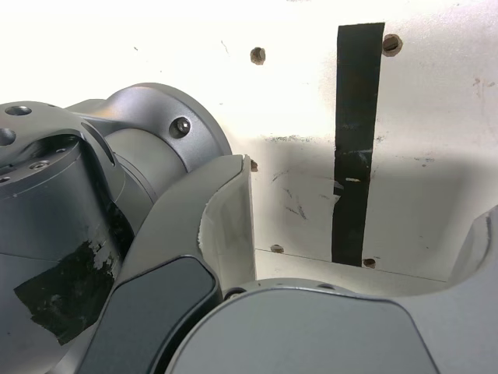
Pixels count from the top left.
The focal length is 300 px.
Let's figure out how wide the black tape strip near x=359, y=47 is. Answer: 19 millimeters.
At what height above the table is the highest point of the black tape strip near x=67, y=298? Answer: 129 millimeters.
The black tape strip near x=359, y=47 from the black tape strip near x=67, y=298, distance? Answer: 168 millimeters.
